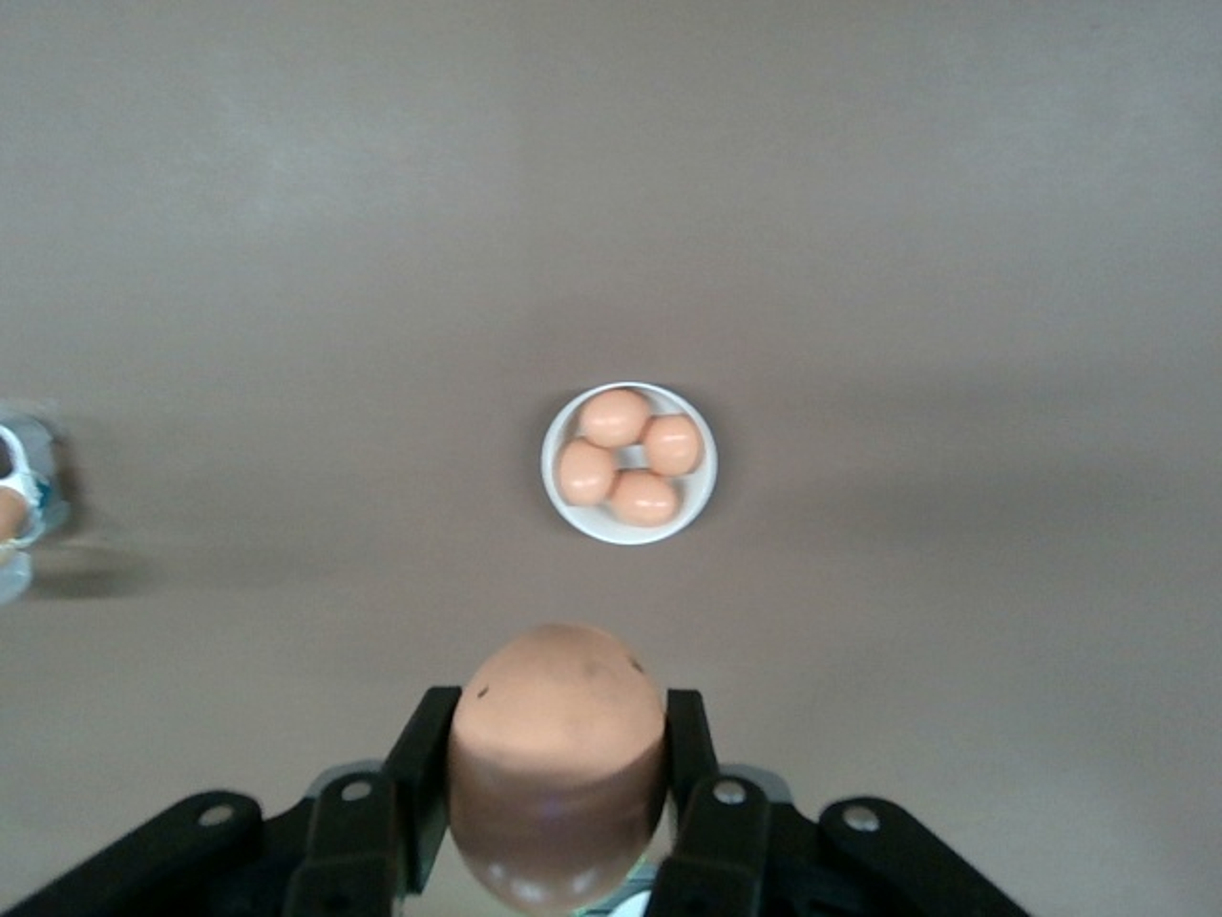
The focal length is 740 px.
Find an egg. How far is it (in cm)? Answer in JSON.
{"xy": [613, 419], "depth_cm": 50.5}
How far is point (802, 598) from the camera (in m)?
0.60
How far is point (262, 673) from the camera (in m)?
0.63
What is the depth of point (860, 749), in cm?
63.8
